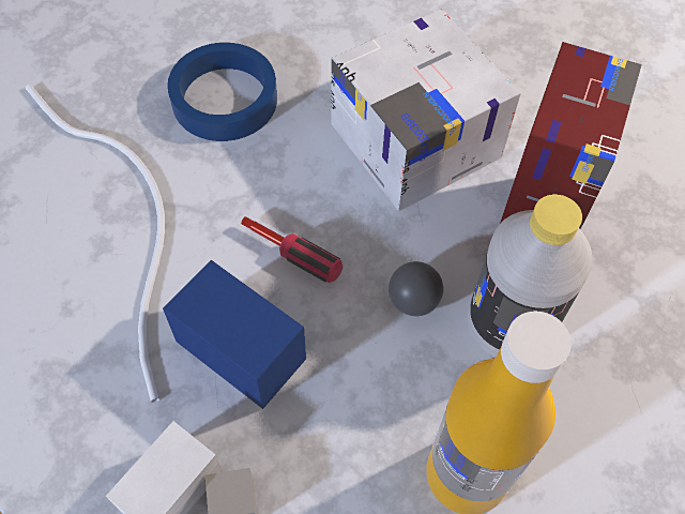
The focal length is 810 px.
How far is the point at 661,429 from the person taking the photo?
1.965 feet

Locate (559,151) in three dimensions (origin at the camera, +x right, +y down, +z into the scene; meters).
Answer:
(0.142, -0.069, 0.530)

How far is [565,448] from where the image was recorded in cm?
59.1

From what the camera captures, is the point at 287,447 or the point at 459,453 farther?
the point at 287,447

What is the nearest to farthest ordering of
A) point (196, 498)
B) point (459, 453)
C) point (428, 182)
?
point (459, 453)
point (196, 498)
point (428, 182)

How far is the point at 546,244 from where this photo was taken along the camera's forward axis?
0.52m

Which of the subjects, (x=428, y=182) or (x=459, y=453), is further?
(x=428, y=182)

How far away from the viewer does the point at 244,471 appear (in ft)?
1.80

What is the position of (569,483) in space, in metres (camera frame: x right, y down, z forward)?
(0.163, 0.162, 0.578)

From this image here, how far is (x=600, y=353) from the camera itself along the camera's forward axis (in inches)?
24.76

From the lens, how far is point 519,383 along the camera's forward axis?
395 millimetres

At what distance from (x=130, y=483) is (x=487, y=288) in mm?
275

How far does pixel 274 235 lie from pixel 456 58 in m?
0.21

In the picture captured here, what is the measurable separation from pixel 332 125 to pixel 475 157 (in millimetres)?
136

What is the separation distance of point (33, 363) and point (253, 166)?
24.3cm

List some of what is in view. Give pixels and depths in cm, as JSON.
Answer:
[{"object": "bottle", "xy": [530, 269], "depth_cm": 52.6}, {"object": "box", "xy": [575, 130], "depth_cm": 52.9}, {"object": "screwdriver", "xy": [301, 253], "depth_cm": 64.7}, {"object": "block", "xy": [166, 475], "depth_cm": 53.8}]

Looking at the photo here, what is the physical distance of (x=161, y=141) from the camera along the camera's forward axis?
727 mm

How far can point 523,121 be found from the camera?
0.74 meters
